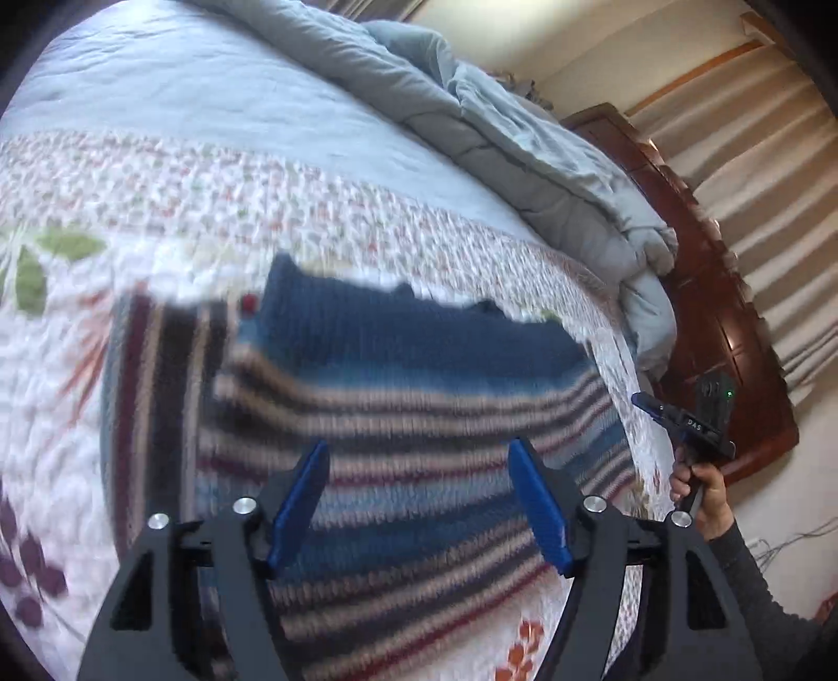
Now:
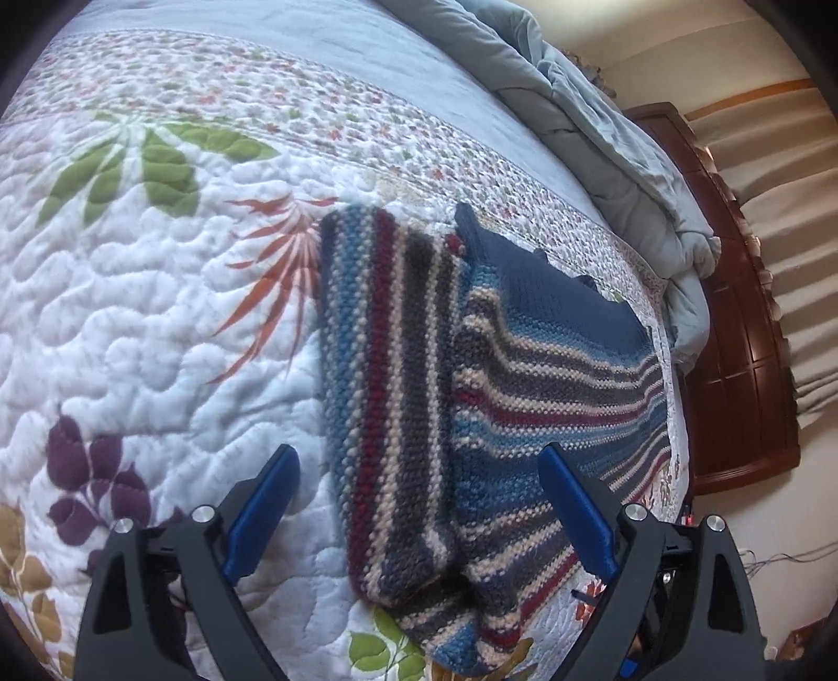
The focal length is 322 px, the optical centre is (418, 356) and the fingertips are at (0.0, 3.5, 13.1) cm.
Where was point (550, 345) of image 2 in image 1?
[372, 394]
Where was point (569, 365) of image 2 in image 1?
[404, 414]
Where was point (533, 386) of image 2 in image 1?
[337, 446]
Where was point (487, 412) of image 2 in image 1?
[245, 479]
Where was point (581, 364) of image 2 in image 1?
[429, 409]
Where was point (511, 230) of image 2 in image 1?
[374, 267]
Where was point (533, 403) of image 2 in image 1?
[334, 465]
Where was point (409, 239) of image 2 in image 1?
[165, 316]
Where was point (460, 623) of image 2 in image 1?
out of view
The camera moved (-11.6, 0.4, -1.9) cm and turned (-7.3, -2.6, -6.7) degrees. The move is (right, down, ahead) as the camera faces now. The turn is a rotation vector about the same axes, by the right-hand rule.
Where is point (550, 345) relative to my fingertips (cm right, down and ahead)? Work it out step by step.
Match in image 1: (372, 394)
Lens distortion: small
Corrected for the turn = (372, 394) rotated by (7.3, 2.6, 6.7) degrees = (385, 348)
Disparity in x = 385 − 550 = -165 px
Pixels from centre = 385 − 418 = -33 px
Depth = (focal length × move right − pixels from centre × move ahead) / disparity = (322 × (-11.6) − (-33) × (-1.9)) / (-165) = (-3735.2 − 62.7) / (-165) = -3797.9 / (-165) = 23.0 cm
Right of the camera ≈ 10.1 cm
Down from the camera ≈ -0.8 cm
From the fingertips = (right, down, depth) − fingertips = (10.1, -0.8, 23.0) − (0.0, 3.5, 13.1) = (10.1, -4.3, 9.9) cm
Between the fingers? no
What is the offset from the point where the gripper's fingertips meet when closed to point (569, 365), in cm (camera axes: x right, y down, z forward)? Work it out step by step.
Match in image 1: (404, 414)
Lens distortion: too large to triangulate
Estimated depth ≈ 23.0 cm
Right of the camera ≈ 11.7 cm
Down from the camera ≈ 0.7 cm
From the fingertips = (right, down, depth) − fingertips = (11.7, 0.7, 23.0) − (0.0, 3.5, 13.1) = (11.7, -2.8, 9.9) cm
Between the fingers? no
